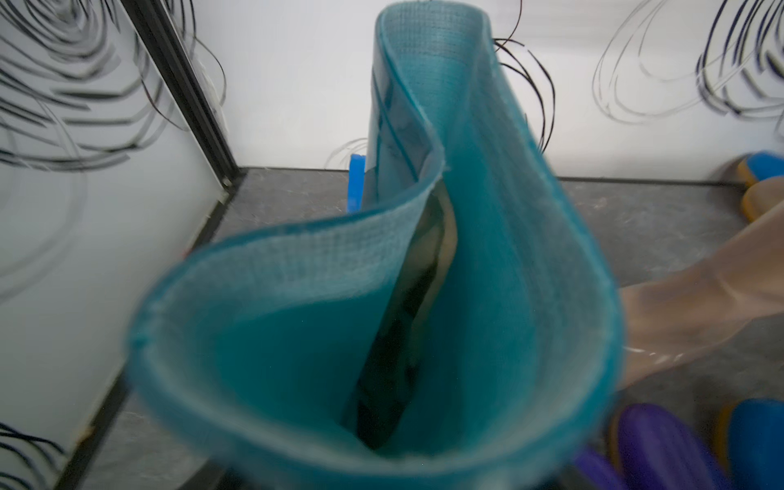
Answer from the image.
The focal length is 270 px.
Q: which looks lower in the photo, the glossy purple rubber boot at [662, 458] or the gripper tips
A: the glossy purple rubber boot at [662, 458]
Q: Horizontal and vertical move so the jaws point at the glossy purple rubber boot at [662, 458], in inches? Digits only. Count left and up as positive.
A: (-8.4, -5.7)
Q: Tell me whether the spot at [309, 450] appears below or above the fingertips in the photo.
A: below
